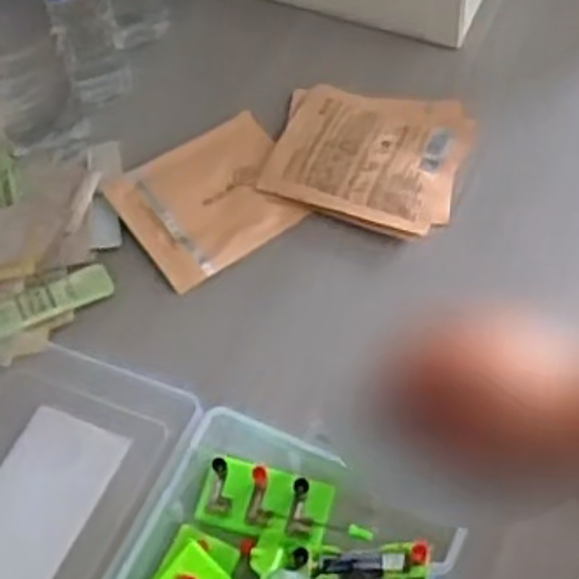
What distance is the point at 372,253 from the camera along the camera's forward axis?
2.228 feet

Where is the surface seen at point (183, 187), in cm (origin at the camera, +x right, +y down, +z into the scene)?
(-7.6, -7.3, 70.2)

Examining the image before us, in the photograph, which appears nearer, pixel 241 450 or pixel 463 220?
pixel 241 450

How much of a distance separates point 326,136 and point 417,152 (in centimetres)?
6.6

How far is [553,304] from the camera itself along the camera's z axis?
684 millimetres

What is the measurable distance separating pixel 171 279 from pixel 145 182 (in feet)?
0.27

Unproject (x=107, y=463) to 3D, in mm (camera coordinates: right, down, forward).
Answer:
(-106, 100, 589)

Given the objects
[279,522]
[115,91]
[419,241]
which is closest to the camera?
[279,522]

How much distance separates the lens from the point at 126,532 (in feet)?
1.87

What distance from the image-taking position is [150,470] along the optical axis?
58.4 cm

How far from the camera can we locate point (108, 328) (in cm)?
65.8

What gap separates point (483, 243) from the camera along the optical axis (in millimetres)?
679

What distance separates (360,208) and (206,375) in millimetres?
153

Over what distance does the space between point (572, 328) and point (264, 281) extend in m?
0.22

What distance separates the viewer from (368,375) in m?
0.68

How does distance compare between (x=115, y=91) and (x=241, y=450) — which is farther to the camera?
(x=115, y=91)

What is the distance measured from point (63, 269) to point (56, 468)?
140 millimetres

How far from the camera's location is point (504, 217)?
68.0 centimetres

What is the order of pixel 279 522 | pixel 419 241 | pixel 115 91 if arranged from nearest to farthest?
pixel 279 522 < pixel 419 241 < pixel 115 91

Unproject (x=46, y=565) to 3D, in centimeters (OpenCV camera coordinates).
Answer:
(-13.4, 15.2, 56.5)

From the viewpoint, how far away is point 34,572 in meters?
0.56

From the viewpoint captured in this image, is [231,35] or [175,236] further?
[231,35]

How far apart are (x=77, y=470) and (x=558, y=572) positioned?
283mm
